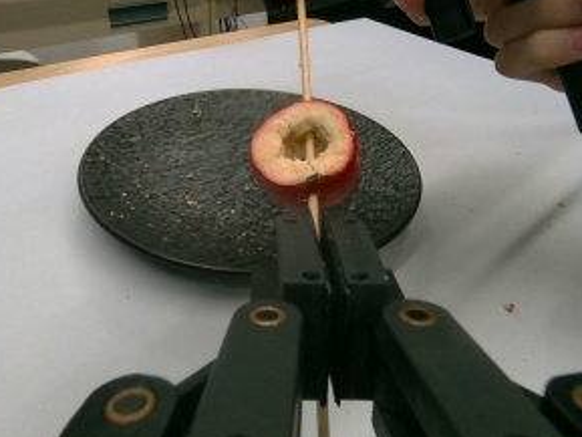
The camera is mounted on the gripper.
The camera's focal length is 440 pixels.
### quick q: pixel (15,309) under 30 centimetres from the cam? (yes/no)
Yes

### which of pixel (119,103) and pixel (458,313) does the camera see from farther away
Pixel (119,103)

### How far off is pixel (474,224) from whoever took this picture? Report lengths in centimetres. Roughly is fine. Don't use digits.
Twenty-eight centimetres

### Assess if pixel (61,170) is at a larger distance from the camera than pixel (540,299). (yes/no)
Yes

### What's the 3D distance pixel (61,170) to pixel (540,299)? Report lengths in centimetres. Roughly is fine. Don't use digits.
Thirty centimetres

